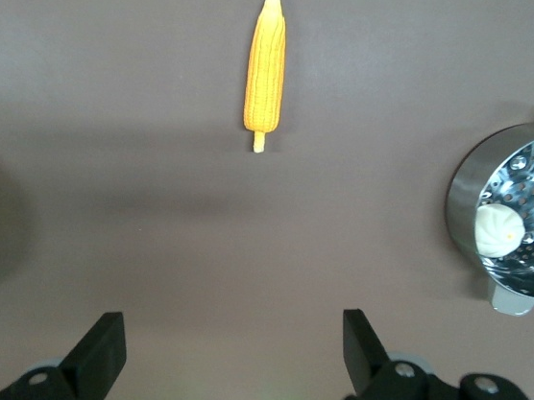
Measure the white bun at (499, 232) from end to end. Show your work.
Real span ≈ 7.6 cm
Edge pixels: (499, 204), (499, 257)
Span in the image = 257 - 204 = 53 px
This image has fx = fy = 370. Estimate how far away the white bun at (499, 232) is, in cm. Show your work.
Depth = focal length * real span / span in the image = 370 * 7.6 / 53 = 53.1 cm
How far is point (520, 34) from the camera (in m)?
0.497
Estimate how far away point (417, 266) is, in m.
0.582
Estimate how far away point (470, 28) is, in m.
0.497
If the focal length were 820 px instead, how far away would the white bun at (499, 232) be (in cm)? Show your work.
Depth = focal length * real span / span in the image = 820 * 7.6 / 53 = 117.6 cm
